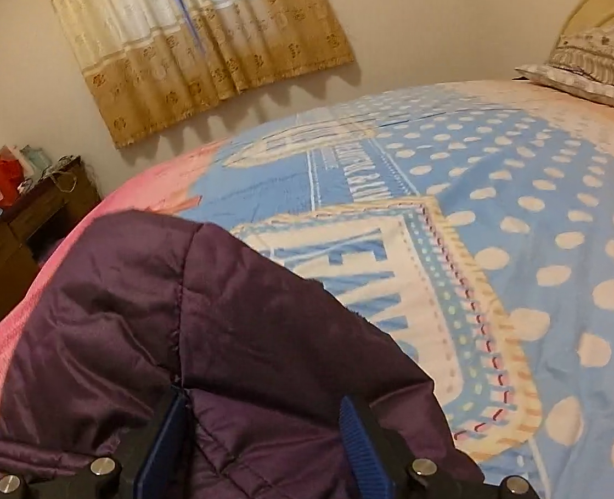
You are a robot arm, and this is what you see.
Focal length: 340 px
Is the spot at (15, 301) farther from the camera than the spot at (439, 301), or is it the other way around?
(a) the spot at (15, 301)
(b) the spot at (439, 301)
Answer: (a) the spot at (15, 301)
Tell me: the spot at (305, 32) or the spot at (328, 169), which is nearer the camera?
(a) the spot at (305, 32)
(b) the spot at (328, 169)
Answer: (b) the spot at (328, 169)
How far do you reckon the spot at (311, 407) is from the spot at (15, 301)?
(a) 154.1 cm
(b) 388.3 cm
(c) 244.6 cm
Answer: (a) 154.1 cm
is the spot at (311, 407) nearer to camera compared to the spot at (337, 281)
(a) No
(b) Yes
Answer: (b) Yes
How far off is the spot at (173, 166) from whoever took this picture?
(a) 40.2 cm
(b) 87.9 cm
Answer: (b) 87.9 cm
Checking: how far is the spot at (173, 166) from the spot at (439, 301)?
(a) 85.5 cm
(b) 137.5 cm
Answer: (a) 85.5 cm
